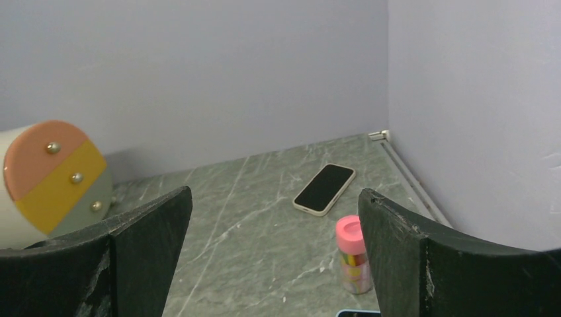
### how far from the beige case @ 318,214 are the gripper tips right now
Measured from the fingertips, the beige case @ 318,214 is 41.7 cm away.

